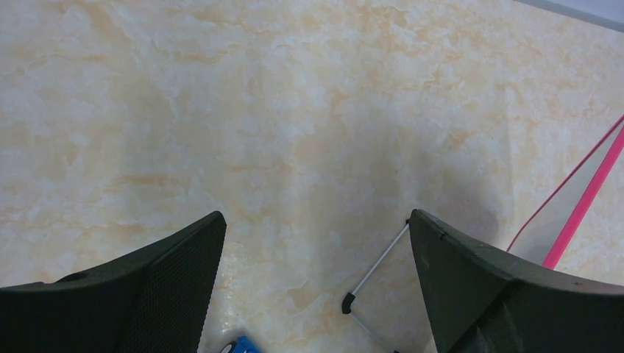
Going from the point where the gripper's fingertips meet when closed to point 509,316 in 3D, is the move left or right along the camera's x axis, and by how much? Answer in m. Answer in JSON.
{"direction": "right", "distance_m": 0.043}

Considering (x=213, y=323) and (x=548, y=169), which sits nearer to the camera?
(x=213, y=323)

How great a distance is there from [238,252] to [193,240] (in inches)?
10.31

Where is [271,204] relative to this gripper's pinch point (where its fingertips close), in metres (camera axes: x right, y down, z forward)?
(-0.054, 0.014, 0.227)

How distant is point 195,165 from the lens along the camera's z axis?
0.35m

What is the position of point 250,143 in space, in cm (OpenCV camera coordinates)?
(-7.8, -3.9, 37.3)

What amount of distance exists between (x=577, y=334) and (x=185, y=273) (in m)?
0.10

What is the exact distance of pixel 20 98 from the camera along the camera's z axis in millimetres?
304

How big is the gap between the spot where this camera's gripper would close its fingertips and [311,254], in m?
0.25

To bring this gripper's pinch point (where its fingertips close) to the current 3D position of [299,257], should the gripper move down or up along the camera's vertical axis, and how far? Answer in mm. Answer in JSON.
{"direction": "down", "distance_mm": 77}

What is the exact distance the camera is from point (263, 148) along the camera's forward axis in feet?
1.24

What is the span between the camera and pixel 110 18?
0.34 m

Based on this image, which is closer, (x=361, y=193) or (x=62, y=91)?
(x=62, y=91)

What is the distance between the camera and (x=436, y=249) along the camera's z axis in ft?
0.37

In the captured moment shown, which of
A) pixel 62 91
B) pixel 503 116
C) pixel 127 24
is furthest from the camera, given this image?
pixel 503 116

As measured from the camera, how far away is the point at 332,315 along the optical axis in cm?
39.0

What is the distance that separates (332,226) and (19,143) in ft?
1.09

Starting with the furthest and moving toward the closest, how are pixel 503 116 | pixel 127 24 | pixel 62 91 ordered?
pixel 503 116, pixel 127 24, pixel 62 91

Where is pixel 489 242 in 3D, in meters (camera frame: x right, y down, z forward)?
(0.263, 0.100, 0.481)

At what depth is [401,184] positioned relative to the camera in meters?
0.44

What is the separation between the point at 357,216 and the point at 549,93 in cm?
42.9

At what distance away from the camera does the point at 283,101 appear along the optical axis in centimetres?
39.0

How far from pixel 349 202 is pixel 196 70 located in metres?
0.24

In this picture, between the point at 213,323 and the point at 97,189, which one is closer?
the point at 97,189

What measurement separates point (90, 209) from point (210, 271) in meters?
0.26

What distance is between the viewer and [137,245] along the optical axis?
32.7 centimetres

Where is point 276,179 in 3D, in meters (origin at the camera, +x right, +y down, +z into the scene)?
(-0.049, 0.003, 0.380)
